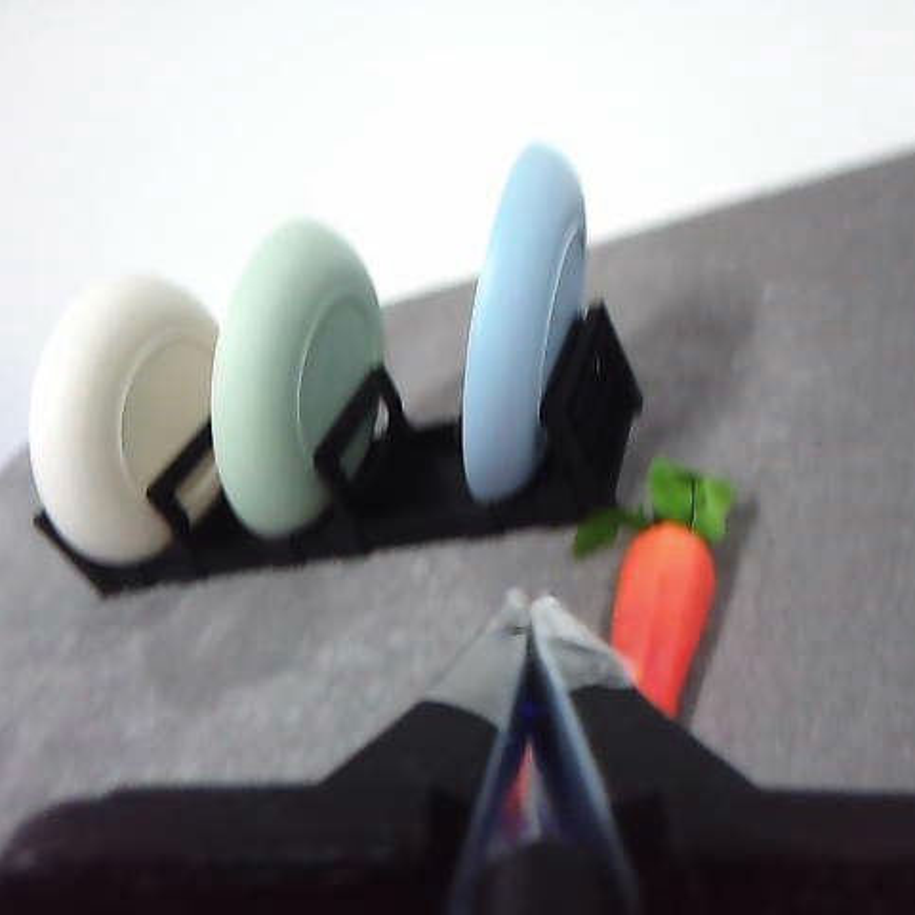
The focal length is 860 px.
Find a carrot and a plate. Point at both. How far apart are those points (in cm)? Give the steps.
Carrot: at (666, 580), depth ~ 37.2 cm
Plate: at (530, 281), depth ~ 39.4 cm
Offset across the image ~ 14.7 cm
Depth offset = 39.4 - 37.2 = 2.2 cm
Straight-line distance = sqrt(offset across the image**2 + depth offset**2) = sqrt(14.7**2 + 2.2**2) = 14.9 cm
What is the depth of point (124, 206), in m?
0.876
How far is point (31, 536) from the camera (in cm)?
76.9
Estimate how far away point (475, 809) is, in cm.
7.8
